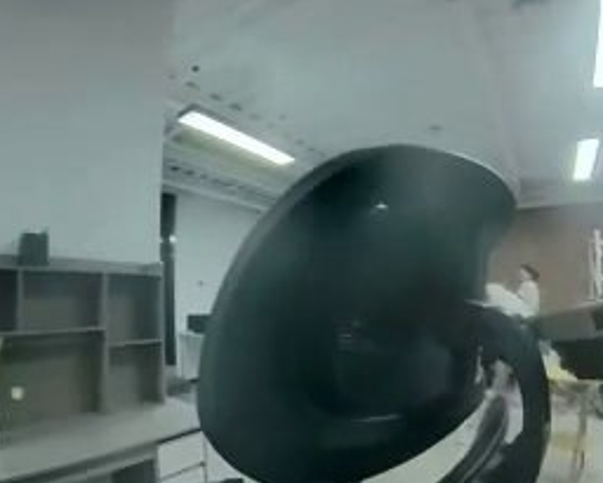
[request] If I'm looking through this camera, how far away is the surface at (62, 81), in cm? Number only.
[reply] 132
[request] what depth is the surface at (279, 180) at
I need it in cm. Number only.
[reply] 517
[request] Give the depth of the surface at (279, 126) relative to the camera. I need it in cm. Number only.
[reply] 373
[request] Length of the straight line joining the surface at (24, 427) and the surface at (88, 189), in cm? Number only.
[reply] 98
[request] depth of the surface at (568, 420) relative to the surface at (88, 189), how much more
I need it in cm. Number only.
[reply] 135
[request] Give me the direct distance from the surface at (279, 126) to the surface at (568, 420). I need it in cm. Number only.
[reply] 413
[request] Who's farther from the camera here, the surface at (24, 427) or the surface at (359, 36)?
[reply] surface at (359, 36)
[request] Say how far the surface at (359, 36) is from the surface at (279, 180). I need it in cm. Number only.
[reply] 289
